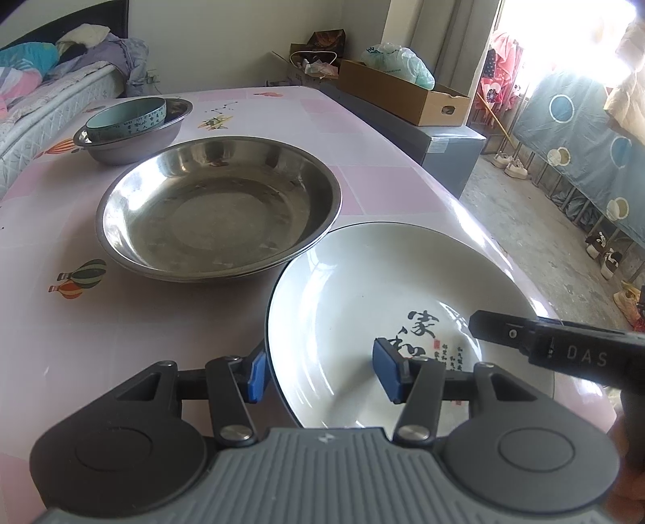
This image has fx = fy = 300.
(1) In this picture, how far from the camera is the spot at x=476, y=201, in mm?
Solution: 1411 mm
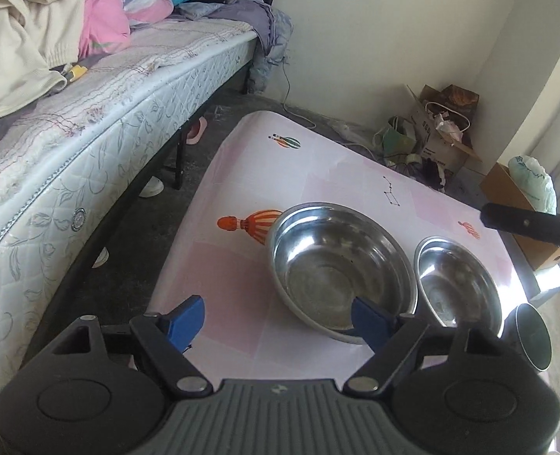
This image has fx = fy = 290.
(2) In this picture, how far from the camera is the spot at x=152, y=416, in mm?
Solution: 46 mm
